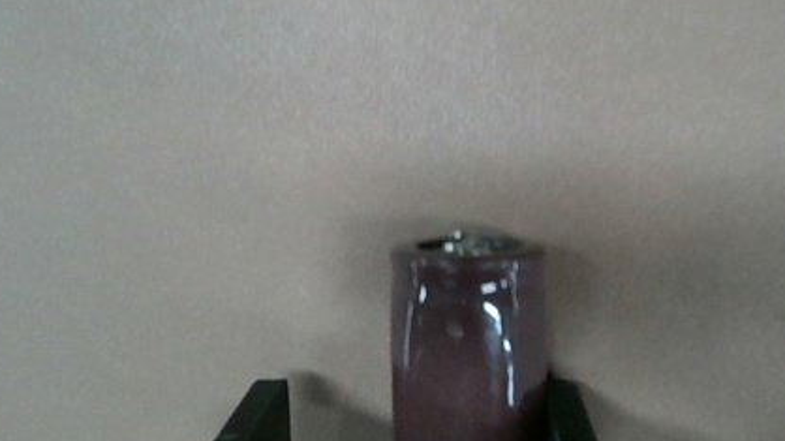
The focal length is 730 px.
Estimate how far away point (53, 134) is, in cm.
17.0
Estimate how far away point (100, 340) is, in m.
0.170
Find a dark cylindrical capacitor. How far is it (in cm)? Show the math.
Position in the image: (466, 413)
Edge pixels: (393, 411), (543, 411)
Span in pixels = 543 − 393 = 150 px
Physical span ≈ 2.9 cm
Distance = focal length × physical span ÷ span in pixels = 730 × 2.9 ÷ 150 = 14.1 cm
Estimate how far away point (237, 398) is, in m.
0.166
